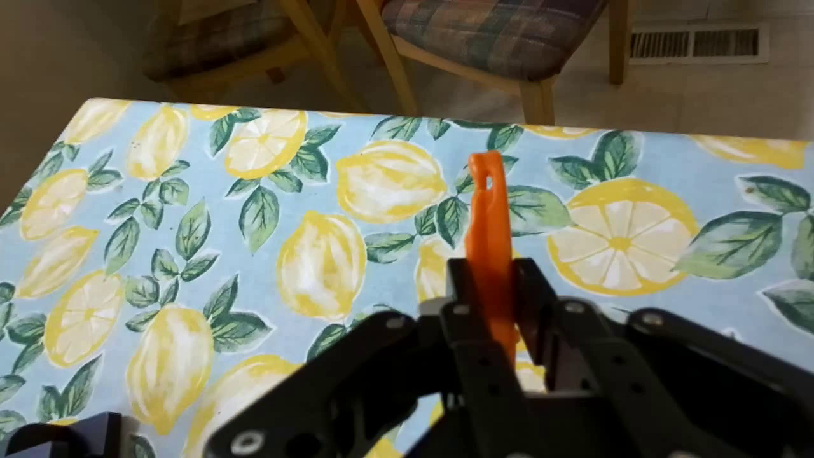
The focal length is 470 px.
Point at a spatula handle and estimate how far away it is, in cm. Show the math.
Location: (490, 222)
Edges: (467, 261), (512, 258)
Span in pixels = √((512 − 467)² + (261 − 258)²) = 45 px
Physical span ≈ 1.6 cm
Distance from the camera = focal length × physical span / span in pixels = 470 × 1.6 / 45 = 16.7 cm
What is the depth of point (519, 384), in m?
0.091
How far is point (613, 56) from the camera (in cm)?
115.6
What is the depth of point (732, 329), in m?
0.229
